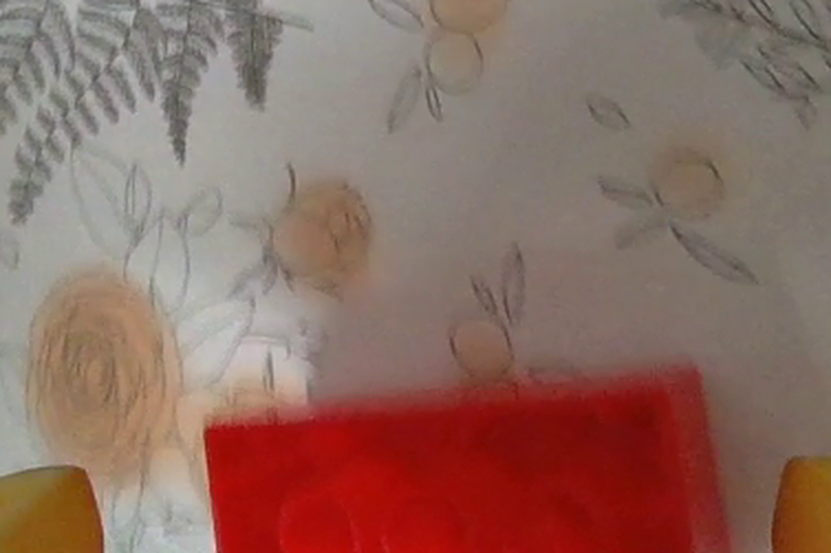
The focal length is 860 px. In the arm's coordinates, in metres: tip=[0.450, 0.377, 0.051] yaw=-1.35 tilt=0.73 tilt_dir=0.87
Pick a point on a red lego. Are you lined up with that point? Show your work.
Red lego: pixel (536, 529)
Spot straight below the gripper: (480, 484)
Gap right in the image ≈ 0.006 m
Gap up in the image ≈ -0.004 m
Image right, in the arm's axes = (cos(yaw), sin(yaw)) = (cos(-1.35), sin(-1.35)) = (0.219, -0.976)
Image up, in the arm's axes = (-sin(yaw), cos(yaw)) = (0.976, 0.219)
Move = gap right × image right + gap up × image up = 0.006 × (0.219, -0.976) + (-0.004) × (0.976, 0.219) = (-0.003, -0.007) m
Goal = tip + move = (0.450, 0.377) + (-0.003, -0.007) = (0.447, 0.370) m
Distance to move = √((-0.003)² + (-0.007)²) = 0.008 m
Lined up (within 0.02 m)? 0.008 < 0.02, so yes
